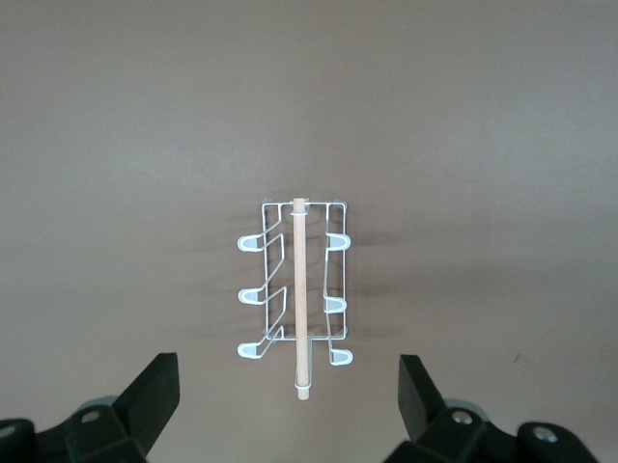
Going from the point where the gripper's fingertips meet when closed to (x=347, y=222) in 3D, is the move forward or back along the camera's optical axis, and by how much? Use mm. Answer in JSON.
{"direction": "forward", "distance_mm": 445}

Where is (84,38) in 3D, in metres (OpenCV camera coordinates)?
(-0.355, -0.309, 0.579)

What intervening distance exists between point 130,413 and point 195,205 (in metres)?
0.525

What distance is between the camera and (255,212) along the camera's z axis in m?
0.611

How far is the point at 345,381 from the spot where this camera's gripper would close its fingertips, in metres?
0.523

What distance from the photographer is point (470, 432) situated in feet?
0.322

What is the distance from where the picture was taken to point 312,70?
57.9cm

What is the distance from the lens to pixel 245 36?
574 millimetres

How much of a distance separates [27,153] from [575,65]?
878mm

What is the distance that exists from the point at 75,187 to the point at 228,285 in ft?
0.977

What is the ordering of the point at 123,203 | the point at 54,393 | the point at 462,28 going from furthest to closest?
1. the point at 54,393
2. the point at 123,203
3. the point at 462,28

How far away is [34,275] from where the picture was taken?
2.071ft

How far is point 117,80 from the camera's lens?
0.587 meters

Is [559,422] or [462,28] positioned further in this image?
[559,422]

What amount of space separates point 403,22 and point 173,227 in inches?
19.08

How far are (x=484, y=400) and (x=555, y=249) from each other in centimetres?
28.6

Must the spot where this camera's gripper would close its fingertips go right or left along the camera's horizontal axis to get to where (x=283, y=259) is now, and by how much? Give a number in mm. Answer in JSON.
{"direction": "left", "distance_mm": 37}

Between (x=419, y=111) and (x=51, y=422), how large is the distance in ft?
2.731

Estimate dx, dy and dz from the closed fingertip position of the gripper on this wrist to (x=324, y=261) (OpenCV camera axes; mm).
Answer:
(32, -19, 454)

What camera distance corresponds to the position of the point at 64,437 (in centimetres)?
10.0

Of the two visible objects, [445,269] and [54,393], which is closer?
[445,269]

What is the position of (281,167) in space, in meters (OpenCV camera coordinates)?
(-0.049, -0.109, 0.601)

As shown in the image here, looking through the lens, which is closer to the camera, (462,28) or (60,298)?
(462,28)

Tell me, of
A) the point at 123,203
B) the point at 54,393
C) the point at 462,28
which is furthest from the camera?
the point at 54,393

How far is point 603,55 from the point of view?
568mm

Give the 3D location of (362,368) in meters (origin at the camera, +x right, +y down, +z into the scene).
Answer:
(0.087, 0.230, 0.643)

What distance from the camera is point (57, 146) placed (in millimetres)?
602
